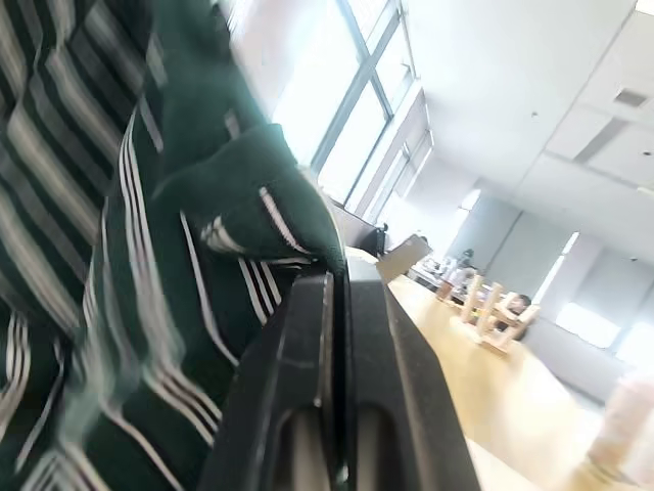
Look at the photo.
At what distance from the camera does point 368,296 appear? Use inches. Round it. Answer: approximately 3 in
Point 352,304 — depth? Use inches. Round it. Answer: approximately 3 in
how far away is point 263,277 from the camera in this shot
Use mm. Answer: approximately 94 mm
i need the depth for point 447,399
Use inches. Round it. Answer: approximately 2 in
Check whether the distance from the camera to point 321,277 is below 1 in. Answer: no
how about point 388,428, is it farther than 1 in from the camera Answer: yes
